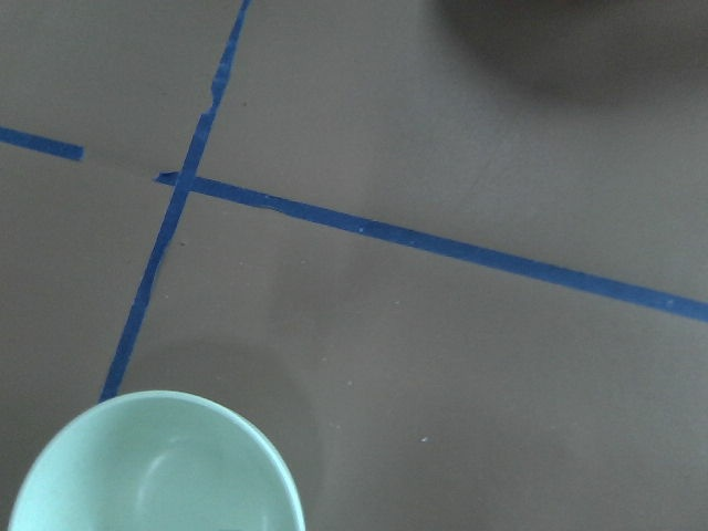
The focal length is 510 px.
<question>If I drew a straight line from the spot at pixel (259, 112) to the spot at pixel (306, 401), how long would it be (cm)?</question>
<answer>I'd say 17.6 centimeters.</answer>
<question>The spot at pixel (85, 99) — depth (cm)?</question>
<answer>That's 33.0 centimeters.</answer>
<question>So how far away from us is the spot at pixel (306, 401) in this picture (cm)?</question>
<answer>Somewhere near 28.0 centimeters.</answer>
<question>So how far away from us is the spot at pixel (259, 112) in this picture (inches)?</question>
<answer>That's 12.5 inches.</answer>
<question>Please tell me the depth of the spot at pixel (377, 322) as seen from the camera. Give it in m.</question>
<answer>About 0.285 meters from the camera.</answer>
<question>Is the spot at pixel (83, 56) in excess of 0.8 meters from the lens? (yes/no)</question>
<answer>No</answer>
